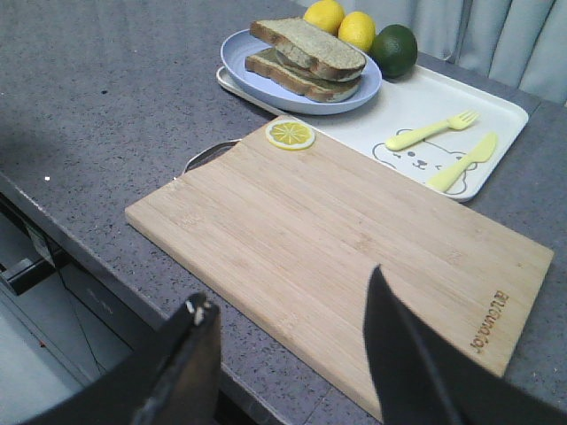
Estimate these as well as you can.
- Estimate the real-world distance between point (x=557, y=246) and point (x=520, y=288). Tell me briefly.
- About 10.5 centimetres apart.
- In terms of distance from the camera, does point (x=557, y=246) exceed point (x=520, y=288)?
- Yes
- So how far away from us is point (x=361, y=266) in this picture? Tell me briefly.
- Maybe 37.8 centimetres.
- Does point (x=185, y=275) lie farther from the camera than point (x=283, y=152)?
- No
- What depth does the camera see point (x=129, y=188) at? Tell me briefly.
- Approximately 44.0 centimetres.
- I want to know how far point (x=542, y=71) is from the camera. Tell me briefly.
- Approximately 66.7 centimetres.
